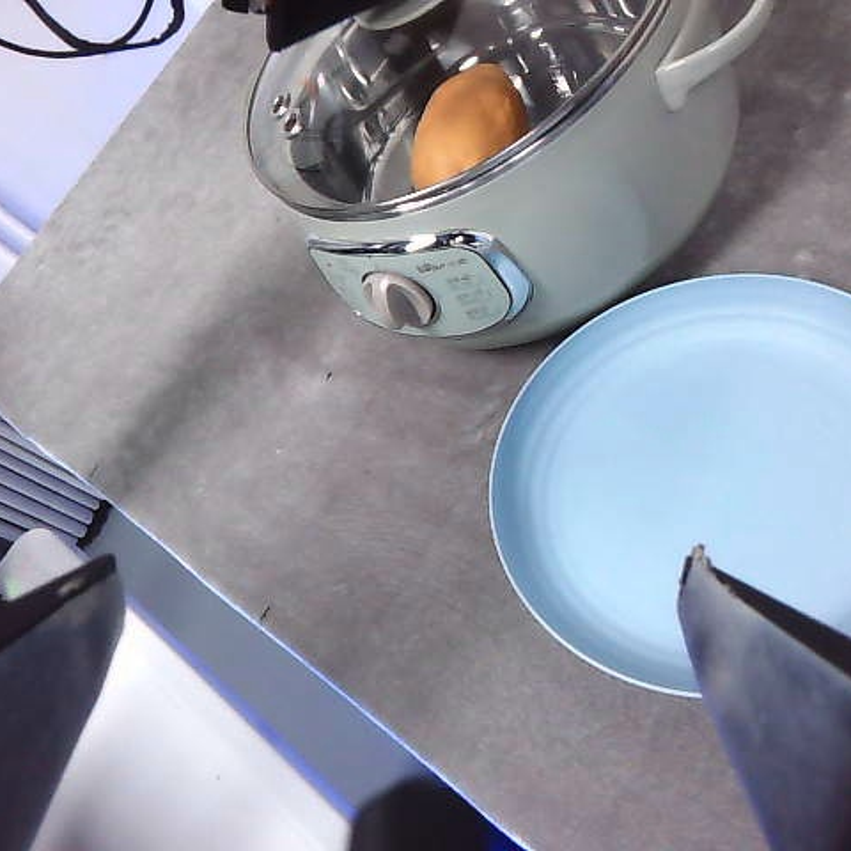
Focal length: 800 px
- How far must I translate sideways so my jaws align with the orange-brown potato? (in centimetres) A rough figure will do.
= right 3
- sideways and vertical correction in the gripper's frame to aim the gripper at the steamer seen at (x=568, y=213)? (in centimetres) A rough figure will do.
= right 8 and up 3
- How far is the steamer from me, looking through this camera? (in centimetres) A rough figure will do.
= 36
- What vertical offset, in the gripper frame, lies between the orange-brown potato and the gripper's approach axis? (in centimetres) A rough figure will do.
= up 7
